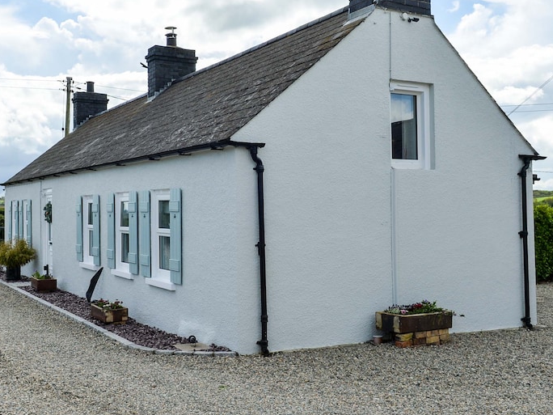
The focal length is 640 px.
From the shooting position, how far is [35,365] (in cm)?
834

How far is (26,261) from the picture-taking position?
719 inches

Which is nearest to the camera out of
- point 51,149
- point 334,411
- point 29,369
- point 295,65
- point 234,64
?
point 334,411

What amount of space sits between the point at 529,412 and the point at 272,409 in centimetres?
257

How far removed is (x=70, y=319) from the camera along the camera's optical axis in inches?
473

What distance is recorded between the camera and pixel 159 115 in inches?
553

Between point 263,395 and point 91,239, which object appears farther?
point 91,239

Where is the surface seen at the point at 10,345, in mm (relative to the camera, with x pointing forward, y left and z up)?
(9623, 4088, -2111)

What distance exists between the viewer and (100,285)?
1339 cm

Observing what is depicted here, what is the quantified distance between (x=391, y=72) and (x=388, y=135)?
3.31 feet

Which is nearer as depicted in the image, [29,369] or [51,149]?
[29,369]

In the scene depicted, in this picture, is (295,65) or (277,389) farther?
(295,65)

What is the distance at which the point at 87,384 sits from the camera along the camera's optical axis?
737 cm

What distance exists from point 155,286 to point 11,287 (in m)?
7.87

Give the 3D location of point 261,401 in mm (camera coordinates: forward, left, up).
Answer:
(6755, 164, -2050)

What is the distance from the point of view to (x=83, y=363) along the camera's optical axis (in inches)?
332

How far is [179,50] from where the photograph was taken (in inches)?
671

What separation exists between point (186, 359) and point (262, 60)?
5.98 metres

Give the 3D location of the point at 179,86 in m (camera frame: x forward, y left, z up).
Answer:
(15.96, 2.46, 3.06)

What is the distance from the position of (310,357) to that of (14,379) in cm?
380

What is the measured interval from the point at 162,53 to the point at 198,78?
2200 mm

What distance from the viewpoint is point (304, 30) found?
11824 mm

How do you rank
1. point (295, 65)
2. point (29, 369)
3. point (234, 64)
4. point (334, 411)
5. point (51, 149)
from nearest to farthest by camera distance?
1. point (334, 411)
2. point (29, 369)
3. point (295, 65)
4. point (234, 64)
5. point (51, 149)
